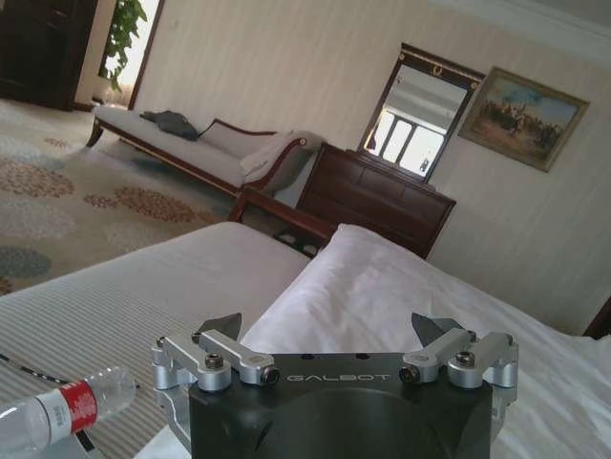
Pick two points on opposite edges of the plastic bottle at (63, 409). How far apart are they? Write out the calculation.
Actual size ~ 6.3 cm
Edges: (55, 388), (74, 435)
Apparent size = sqrt((74 - 55)**2 + (435 - 388)**2) = 51 px
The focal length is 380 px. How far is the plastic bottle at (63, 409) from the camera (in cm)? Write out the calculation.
Depth = focal length * actual size / apparent size = 380 * 6.3 / 51 = 46.9 cm
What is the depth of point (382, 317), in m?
0.856
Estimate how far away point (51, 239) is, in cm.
172.5
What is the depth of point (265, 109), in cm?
354.8
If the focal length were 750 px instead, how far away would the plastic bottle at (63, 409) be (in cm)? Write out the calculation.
Depth = focal length * actual size / apparent size = 750 * 6.3 / 51 = 92.6 cm
